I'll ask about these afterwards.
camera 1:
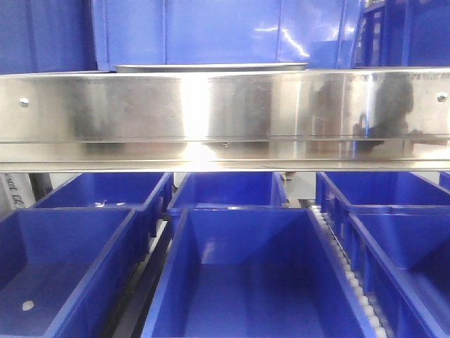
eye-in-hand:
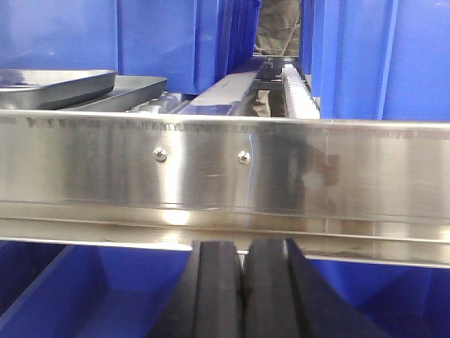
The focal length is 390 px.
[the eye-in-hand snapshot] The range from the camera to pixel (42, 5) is 20 inches.
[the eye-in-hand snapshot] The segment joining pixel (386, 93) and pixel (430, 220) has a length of 4 inches.
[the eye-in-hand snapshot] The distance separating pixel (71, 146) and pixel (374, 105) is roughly 8 inches.
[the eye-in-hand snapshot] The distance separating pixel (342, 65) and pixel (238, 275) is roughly 8 inches.
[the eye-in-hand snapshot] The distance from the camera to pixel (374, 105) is 11 inches.
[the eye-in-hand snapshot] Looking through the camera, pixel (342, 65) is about 11 inches away.
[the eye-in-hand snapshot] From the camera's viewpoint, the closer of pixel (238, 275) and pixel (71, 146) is pixel (238, 275).
